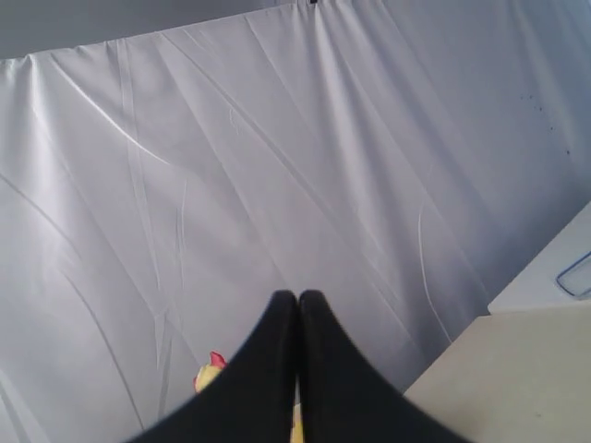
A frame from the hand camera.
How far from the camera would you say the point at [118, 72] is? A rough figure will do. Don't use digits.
Nine hundred sixty-two millimetres.
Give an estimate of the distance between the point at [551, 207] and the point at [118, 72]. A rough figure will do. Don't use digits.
One thousand three hundred sixty-eight millimetres.
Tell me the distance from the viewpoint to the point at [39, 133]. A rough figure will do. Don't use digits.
Eight hundred sixty-eight millimetres.
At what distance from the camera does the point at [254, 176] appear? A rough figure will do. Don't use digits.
One thousand fifty millimetres.
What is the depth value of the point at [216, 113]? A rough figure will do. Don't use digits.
One thousand forty-five millimetres.
